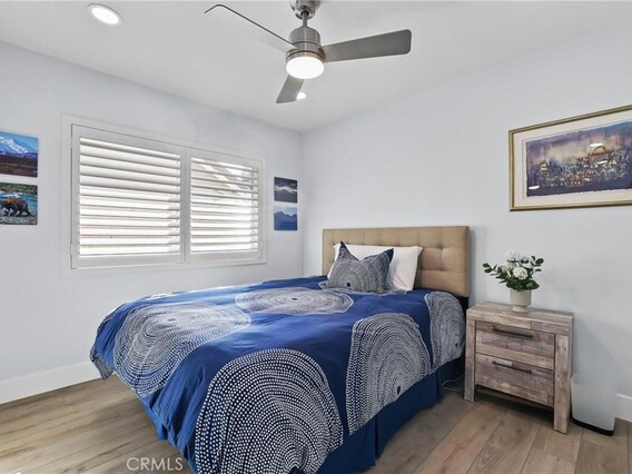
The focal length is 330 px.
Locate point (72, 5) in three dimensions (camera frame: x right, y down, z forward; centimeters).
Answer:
(-148, -141, 198)

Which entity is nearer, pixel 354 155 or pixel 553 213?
pixel 553 213

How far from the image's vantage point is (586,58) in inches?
89.9

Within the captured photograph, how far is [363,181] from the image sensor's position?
12.1ft

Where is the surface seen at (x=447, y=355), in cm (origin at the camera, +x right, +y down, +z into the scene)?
(94, 85, 235)

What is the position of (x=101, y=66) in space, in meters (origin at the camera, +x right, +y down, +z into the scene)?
(-1.77, -1.41, 2.68)

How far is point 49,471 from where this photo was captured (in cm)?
164

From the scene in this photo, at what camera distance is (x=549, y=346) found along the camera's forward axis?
2.03m

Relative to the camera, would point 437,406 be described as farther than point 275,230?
No

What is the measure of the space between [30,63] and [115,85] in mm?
563

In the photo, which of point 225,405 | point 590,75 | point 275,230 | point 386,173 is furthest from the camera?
point 275,230

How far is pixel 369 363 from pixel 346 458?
45cm

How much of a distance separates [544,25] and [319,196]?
263 centimetres

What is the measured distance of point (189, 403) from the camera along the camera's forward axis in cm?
124

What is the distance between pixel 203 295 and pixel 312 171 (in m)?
2.38

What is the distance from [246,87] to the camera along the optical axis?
119 inches

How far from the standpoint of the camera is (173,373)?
139 centimetres

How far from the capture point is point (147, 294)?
3.04 meters

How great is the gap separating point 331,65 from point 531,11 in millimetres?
1353

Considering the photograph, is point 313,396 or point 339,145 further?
point 339,145

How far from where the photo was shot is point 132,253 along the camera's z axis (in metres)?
2.96

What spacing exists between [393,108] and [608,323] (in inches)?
98.7

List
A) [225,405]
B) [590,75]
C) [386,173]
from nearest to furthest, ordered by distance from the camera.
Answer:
[225,405] → [590,75] → [386,173]
